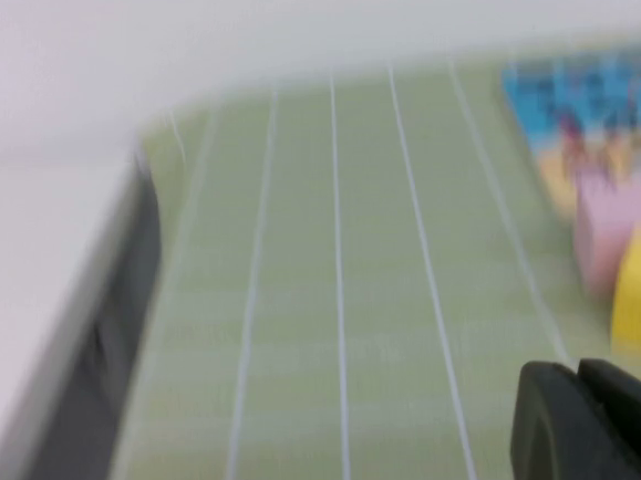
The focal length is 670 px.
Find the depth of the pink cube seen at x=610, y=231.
approximately 31.4 centimeters
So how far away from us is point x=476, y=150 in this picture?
approximately 46.8 centimeters
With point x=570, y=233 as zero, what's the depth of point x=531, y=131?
approximately 9.1 centimeters
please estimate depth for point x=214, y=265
approximately 40.2 centimeters
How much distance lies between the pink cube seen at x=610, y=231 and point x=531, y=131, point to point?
approximately 17.2 centimeters
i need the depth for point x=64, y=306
approximately 45.2 centimeters
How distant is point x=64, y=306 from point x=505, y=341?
approximately 29.1 centimeters
